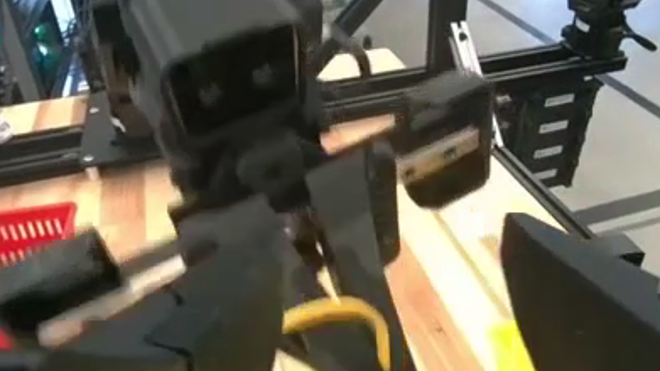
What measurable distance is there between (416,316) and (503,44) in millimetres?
2534

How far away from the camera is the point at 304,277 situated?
0.165 metres

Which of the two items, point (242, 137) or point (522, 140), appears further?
point (522, 140)

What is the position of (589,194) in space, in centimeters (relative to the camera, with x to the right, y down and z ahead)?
(88.7, 3.2, 183.1)

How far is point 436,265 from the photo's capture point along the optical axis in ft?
1.529

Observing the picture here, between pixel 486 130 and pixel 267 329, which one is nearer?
pixel 267 329

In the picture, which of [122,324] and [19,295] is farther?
[19,295]

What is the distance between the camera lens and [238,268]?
0.082 meters

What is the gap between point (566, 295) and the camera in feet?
0.266

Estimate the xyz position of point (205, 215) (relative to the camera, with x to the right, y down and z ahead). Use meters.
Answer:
(-0.039, 0.009, 0.175)

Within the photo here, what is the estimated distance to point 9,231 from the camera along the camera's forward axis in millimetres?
471

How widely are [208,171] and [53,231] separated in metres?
0.353

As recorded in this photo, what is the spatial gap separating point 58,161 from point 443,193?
0.493m

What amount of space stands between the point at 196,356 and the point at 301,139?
0.469ft

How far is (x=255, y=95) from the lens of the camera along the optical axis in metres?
0.184

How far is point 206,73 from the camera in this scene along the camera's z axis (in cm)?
16.7

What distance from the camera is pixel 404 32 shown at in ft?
8.632
